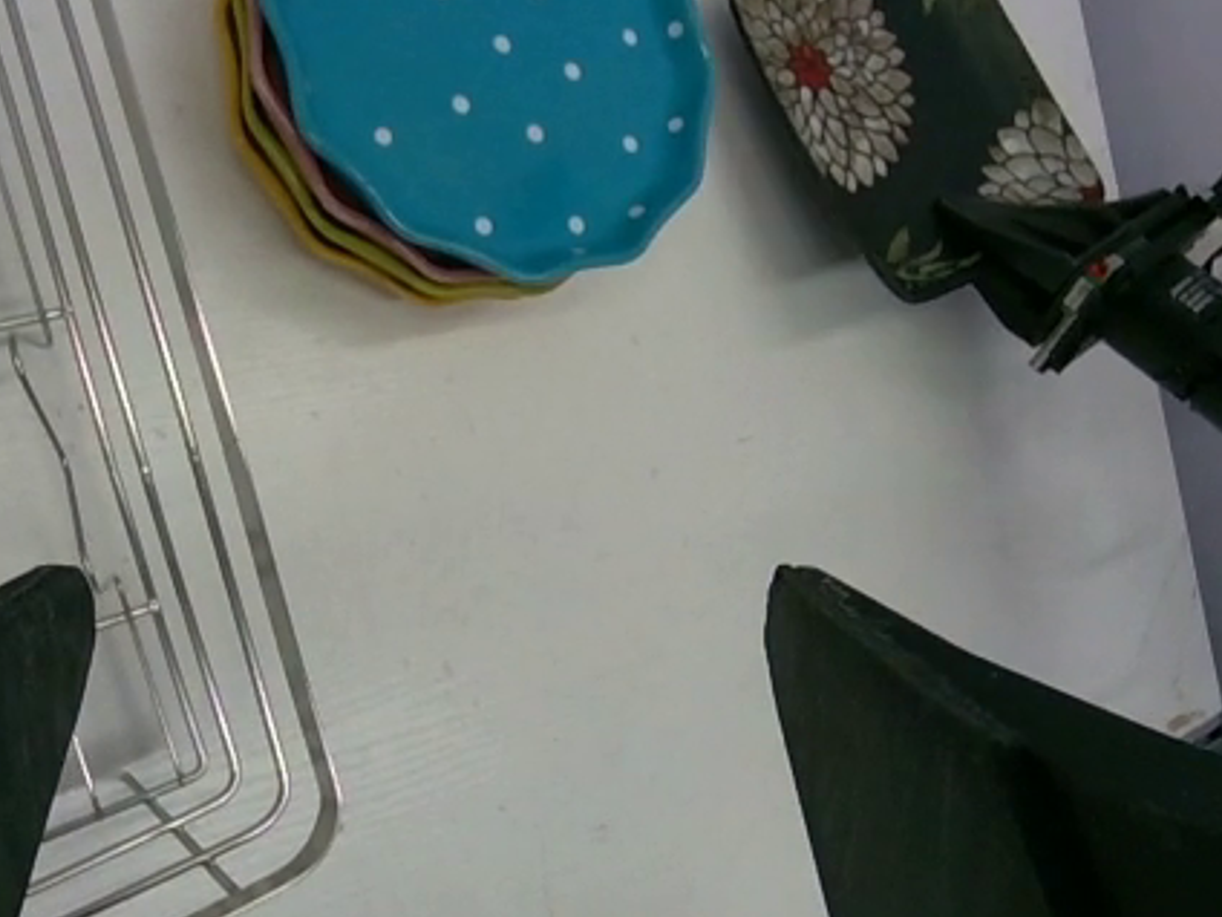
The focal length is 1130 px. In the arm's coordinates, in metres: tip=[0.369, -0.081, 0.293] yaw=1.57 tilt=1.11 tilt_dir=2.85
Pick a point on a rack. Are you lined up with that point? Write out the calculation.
Rack: pixel (249, 552)
Spot straight below the gripper: (38, 616)
Error right in the image ≈ 0.078 m
Error up in the image ≈ 0.025 m
Image right, in the arm's axes = (cos(yaw), sin(yaw)) = (cos(1.57), sin(1.57)) = (0.001, 1.000)
Image up, in the arm's axes = (-sin(yaw), cos(yaw)) = (-1.000, 0.001)
Move = error right × image right + error up × image up = 0.078 × (0.001, 1.000) + 0.025 × (-1.000, 0.001) = (-0.025, 0.078) m
New position = tip + move = (0.369, -0.081) + (-0.025, 0.078) = (0.344, -0.003) m
Distance to move = √((-0.025)² + 0.078²) = 0.082 m
Lined up (within 0.02 m)? 0.082 ≥ 0.02, so no
